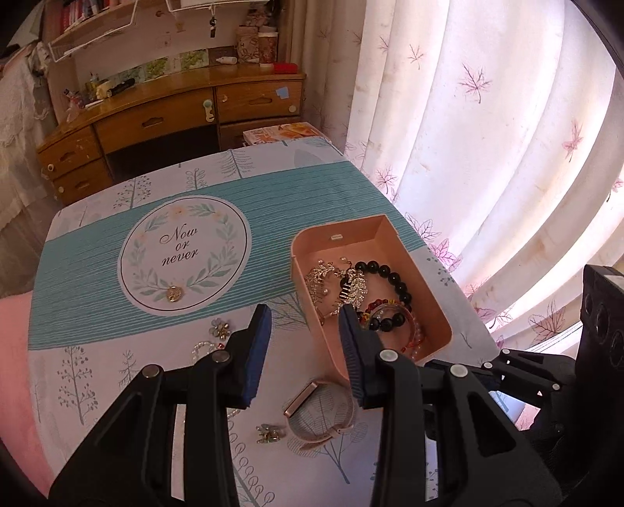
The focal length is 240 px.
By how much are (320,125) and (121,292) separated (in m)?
0.857

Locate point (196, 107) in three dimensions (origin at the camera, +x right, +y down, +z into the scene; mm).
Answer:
(-385, -484, 680)

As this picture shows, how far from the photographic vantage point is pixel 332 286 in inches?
10.41

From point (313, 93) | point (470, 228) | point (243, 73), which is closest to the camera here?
point (470, 228)

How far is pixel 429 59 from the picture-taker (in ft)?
1.163

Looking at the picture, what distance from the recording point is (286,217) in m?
0.334

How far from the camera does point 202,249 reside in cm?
28.9

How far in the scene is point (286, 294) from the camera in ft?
0.854

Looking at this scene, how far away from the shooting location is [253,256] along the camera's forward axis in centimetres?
28.9

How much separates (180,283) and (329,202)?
24.1 centimetres

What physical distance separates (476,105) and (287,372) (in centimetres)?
45.3

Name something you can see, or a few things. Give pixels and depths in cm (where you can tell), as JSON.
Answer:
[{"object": "black bead bracelet", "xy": [394, 279]}, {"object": "pink box", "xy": [437, 308], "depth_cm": 21.3}]

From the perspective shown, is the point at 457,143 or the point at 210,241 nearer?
the point at 210,241

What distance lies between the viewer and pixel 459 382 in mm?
57

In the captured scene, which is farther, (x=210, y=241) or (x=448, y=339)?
(x=210, y=241)

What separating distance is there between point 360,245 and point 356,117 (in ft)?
1.623

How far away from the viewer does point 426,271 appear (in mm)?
293

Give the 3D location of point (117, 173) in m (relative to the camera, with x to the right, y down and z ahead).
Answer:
(-0.772, -0.290, 0.724)
